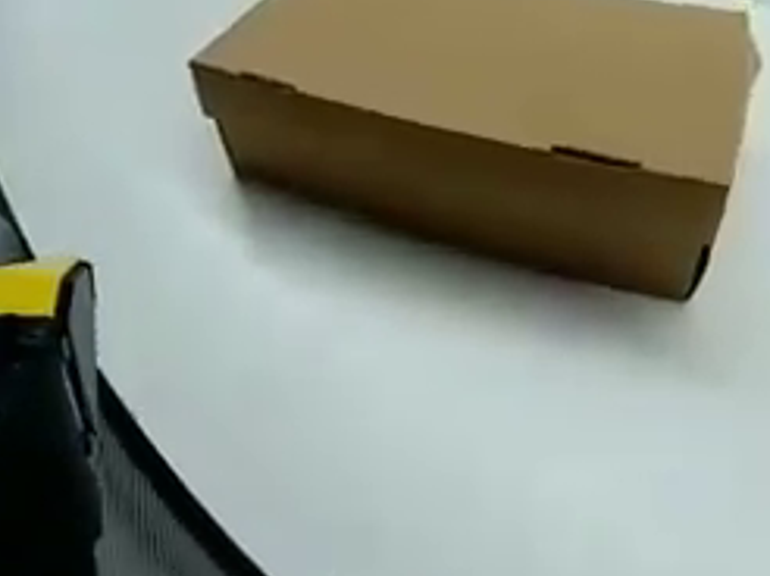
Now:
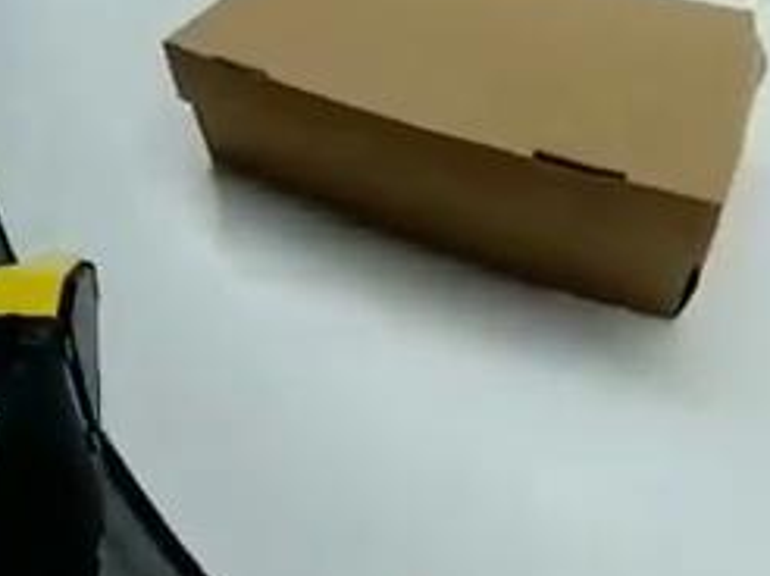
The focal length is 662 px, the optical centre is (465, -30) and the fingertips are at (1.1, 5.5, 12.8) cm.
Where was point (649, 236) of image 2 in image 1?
[660, 223]
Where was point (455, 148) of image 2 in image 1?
[475, 147]
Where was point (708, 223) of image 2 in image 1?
[717, 206]
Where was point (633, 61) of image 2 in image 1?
[637, 62]
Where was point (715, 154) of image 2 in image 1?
[718, 143]
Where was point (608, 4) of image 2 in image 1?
[607, 12]
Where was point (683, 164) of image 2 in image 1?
[690, 152]
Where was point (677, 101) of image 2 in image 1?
[678, 98]
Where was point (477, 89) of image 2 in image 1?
[494, 94]
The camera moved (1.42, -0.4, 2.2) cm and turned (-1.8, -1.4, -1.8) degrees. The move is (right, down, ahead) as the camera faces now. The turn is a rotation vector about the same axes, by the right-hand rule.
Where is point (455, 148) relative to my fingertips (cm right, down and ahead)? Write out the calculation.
In image 1: (475, 147)
Lens distortion: small
Corrected for the turn = (475, 147) rotated by (1.8, 1.4, 1.8) degrees = (486, 125)
Shift in x = 486 - 455 = 31 px
Pixels from centre = 486 - 465 = 21 px
Depth = (focal length * move right - pixels from centre * move ahead) / shift = (662 * 1.42 - 21 * 2.2) / 31 = (940.04 - 46.2) / 31 = 893.84 / 31 = 28.8 cm
Right of the camera ~ -0.4 cm
Down from the camera ~ 8.0 cm
From the fingertips = (right, down, depth) - fingertips = (-0.4, 8.0, 28.8) - (1.1, 5.5, 12.8) = (-1.5, 2.5, 16.0) cm
Between the fingers? no
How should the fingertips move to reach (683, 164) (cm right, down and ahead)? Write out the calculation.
In image 1: (690, 152)
Lens distortion: large, but it mostly cancels out here
Corrected for the turn = (690, 152) rotated by (1.8, 1.4, 1.8) degrees = (701, 138)
Shift in y = 138 - 164 = -26 px
Pixels from centre = 138 - (-30) = 168 px
Depth = (focal length * move down - pixels from centre * move ahead) / shift = (662 * (-0.4) - 168 * 2.2) / (-26) = (-264.8 - 369.6) / (-26) = -634.4 / (-26) = 24.4 cm
Right of the camera ~ 8.6 cm
Down from the camera ~ 7.7 cm
From the fingertips = (right, down, depth) - fingertips = (8.6, 7.7, 24.4) - (1.1, 5.5, 12.8) = (7.5, 2.2, 11.6) cm
Between the fingers? no
